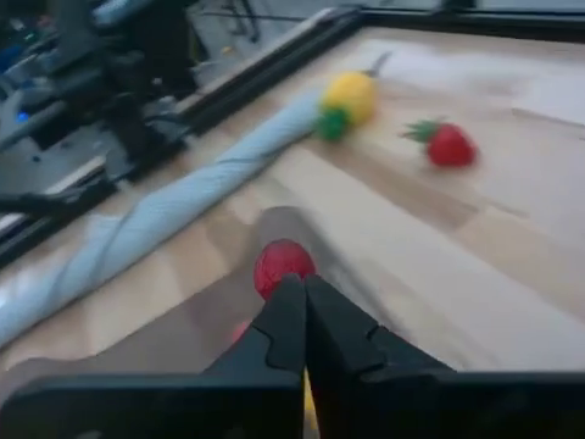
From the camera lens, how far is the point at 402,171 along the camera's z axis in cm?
32.7

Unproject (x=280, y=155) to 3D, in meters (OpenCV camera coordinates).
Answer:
(-0.013, -0.067, 0.417)

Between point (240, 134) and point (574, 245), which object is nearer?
point (574, 245)

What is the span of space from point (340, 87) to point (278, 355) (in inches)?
14.04

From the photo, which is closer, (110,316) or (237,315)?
(237,315)

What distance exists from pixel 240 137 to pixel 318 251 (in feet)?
0.791

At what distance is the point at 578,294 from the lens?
20.9cm

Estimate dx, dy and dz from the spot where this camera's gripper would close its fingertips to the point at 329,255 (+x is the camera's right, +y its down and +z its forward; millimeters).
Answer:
(24, 7, 181)

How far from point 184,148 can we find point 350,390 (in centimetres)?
49.7

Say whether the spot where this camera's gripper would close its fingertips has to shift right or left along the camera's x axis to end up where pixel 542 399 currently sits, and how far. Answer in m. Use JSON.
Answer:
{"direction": "right", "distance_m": 0.020}

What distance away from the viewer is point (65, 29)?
42.6 centimetres

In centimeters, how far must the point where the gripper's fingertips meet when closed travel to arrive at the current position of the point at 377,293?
15.4

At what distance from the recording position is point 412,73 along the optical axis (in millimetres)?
432

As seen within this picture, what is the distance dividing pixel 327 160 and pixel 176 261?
169 millimetres

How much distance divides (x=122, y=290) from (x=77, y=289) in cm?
4.8

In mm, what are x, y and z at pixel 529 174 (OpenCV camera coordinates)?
(158, -30, 275)

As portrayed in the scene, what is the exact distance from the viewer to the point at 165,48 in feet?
2.756

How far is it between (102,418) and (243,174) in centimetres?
37.1

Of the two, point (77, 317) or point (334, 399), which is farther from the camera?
point (77, 317)

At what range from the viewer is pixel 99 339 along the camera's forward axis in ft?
1.044

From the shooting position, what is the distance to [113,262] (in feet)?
1.205

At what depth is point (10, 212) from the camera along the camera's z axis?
1.528ft

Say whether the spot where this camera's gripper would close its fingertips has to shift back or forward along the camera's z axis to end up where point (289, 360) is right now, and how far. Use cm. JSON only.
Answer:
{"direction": "back", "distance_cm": 4.8}

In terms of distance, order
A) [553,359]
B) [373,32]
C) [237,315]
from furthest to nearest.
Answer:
[373,32] → [237,315] → [553,359]

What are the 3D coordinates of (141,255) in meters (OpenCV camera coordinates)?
(-0.147, 0.035, 0.376)

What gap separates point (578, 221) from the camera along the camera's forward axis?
0.780 feet

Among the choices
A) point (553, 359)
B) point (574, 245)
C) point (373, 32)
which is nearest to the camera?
point (553, 359)
